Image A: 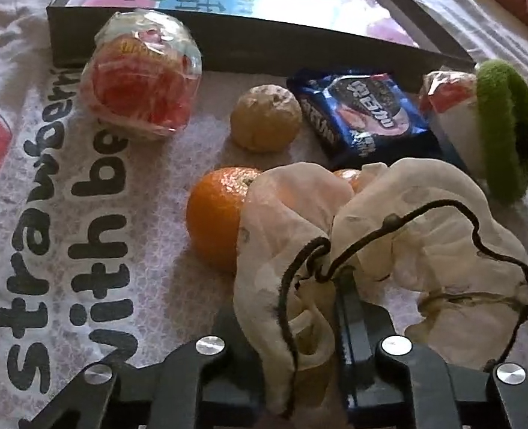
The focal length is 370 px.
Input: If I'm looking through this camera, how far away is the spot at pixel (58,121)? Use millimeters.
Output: roughly 154 millimetres
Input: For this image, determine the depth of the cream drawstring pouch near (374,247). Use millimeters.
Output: roughly 109 millimetres
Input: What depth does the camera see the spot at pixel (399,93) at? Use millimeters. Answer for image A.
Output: roughly 187 millimetres
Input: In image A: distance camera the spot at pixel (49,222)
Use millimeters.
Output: roughly 126 millimetres
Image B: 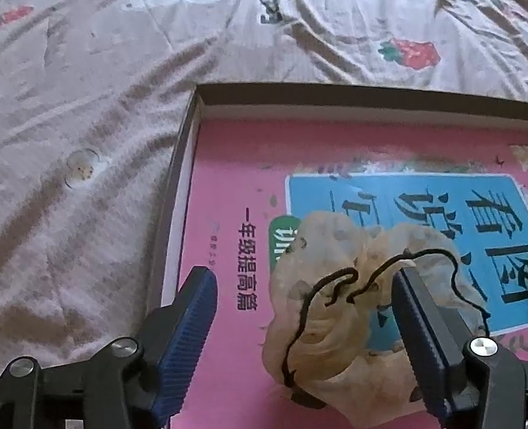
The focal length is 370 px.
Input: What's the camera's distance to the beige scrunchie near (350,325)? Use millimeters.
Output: roughly 123 millimetres
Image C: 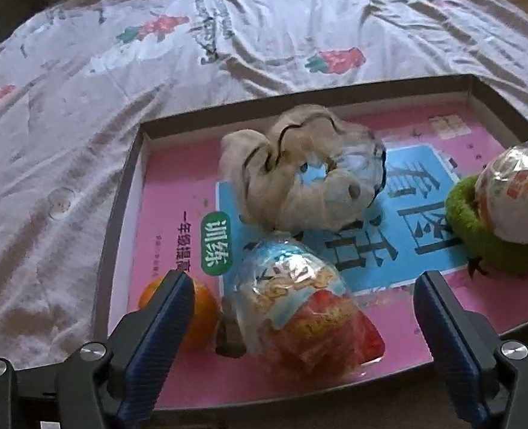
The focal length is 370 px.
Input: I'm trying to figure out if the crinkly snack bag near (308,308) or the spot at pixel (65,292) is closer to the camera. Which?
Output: the crinkly snack bag near (308,308)
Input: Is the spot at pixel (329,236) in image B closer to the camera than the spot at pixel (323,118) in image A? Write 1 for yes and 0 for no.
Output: 1
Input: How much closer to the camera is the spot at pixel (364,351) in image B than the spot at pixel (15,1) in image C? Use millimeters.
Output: 674 millimetres
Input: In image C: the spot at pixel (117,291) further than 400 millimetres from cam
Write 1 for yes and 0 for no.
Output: 0
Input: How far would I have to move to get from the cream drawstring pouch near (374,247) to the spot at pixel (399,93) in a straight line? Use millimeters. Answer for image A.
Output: roughly 116 millimetres
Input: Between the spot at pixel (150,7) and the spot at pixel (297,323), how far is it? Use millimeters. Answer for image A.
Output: roughly 253 millimetres
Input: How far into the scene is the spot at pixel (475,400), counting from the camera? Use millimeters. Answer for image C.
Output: roughly 63 millimetres
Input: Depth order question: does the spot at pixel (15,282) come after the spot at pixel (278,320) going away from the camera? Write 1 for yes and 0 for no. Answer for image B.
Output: 1
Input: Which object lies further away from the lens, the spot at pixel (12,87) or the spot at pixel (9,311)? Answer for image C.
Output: the spot at pixel (12,87)
